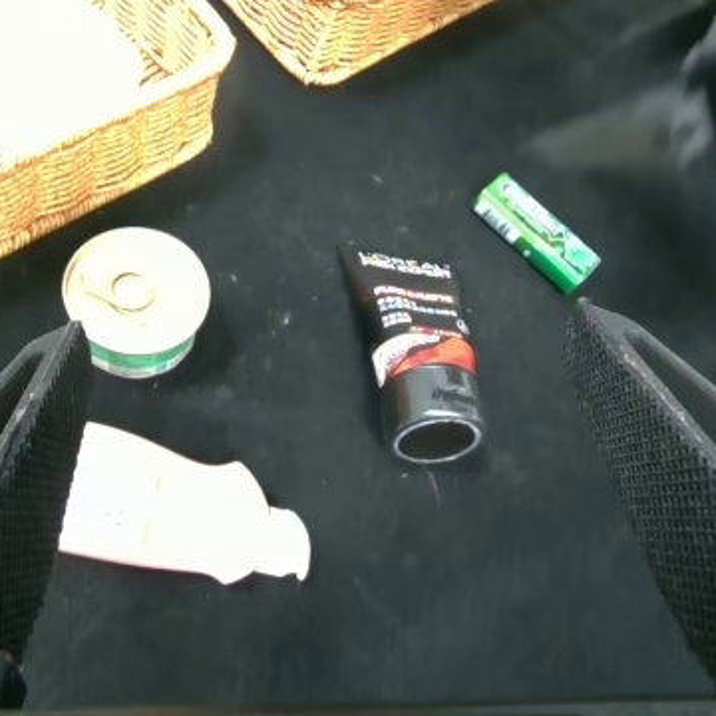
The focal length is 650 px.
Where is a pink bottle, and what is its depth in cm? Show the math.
Position in the image: (172, 522)
Edge pixels: (180, 571), (203, 464)
Size in the image = sqrt((203 - 180)^2 + (571 - 464)^2) = 109 px
True size ≈ 4.5 cm
Depth = focal length * true size / size in the image = 650 * 4.5 / 109 = 26.8 cm
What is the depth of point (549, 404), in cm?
35.9
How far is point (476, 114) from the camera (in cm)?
44.4
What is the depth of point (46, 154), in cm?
28.5
